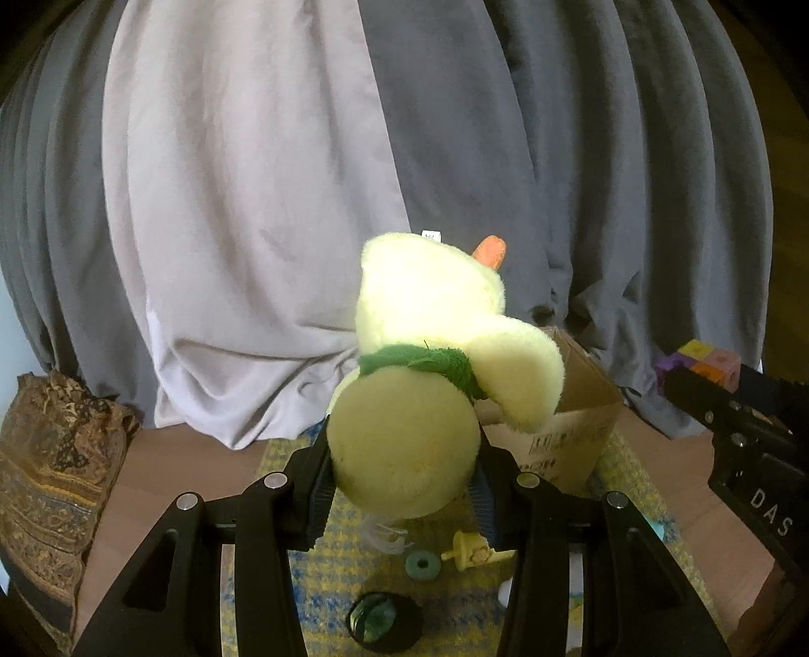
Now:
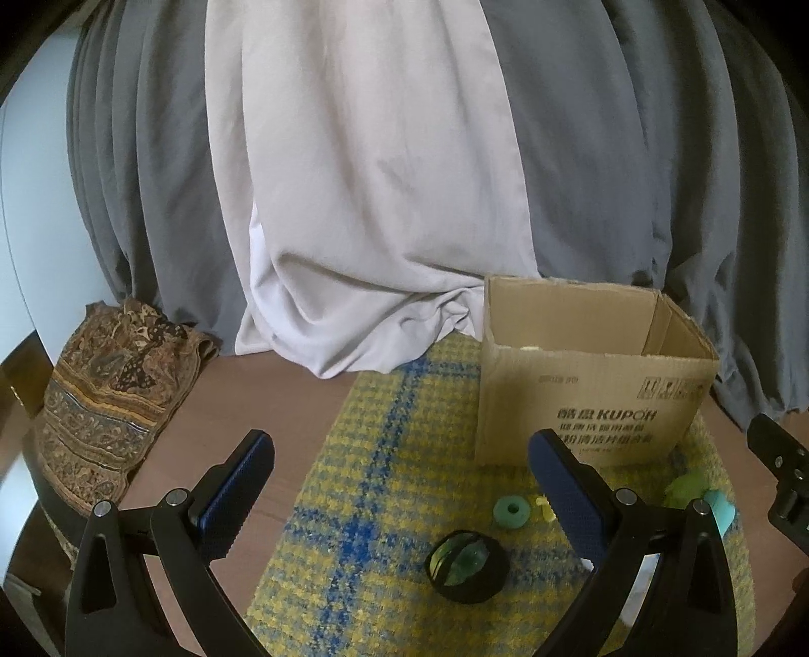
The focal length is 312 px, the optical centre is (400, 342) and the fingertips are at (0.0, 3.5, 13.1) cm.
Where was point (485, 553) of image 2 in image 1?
[394, 611]
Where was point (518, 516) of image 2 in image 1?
[428, 570]
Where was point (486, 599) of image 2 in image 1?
[411, 646]
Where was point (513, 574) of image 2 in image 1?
[433, 621]
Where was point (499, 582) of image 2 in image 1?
[413, 634]
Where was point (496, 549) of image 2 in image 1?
[407, 605]
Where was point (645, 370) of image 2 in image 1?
[536, 429]
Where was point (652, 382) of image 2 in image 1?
[542, 439]
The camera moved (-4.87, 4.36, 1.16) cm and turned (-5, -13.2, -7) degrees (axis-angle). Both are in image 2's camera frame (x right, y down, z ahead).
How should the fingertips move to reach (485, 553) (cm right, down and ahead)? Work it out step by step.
In image 1: (394, 611)
Lens distortion: too large to triangulate
Depth ≈ 17.8 cm
Right of the camera ≈ 6.1 cm
Down from the camera ≈ 14.9 cm
Offset = (right, down, depth) − fingertips = (6.1, 14.9, 17.8) − (0.0, 3.5, 13.1) = (6.1, 11.4, 4.7) cm
Between the fingers? no
